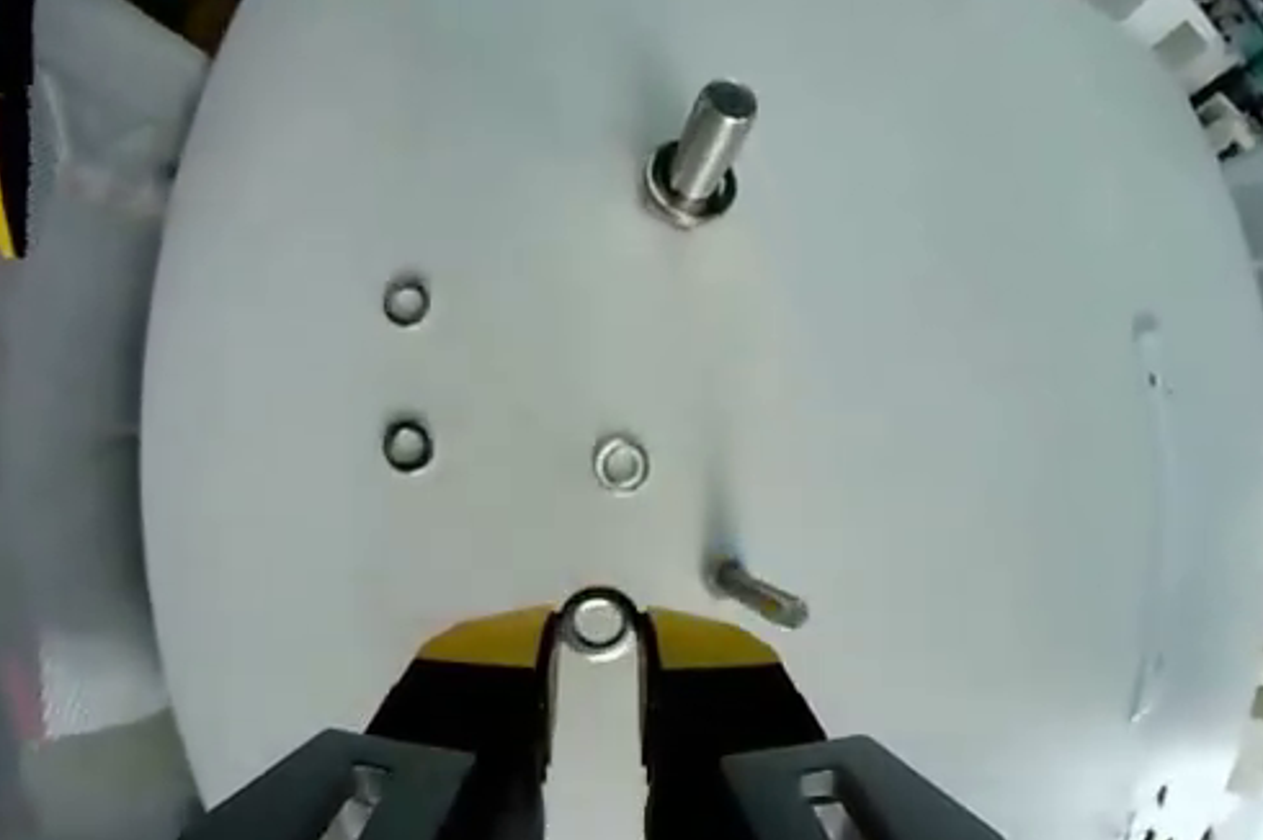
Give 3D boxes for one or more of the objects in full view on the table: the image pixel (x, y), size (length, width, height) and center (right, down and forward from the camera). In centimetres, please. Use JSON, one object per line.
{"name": "large metal bolt", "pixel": [689, 181], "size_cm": [3.2, 2.6, 6.6], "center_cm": [2.4, -8.6, 17.3]}

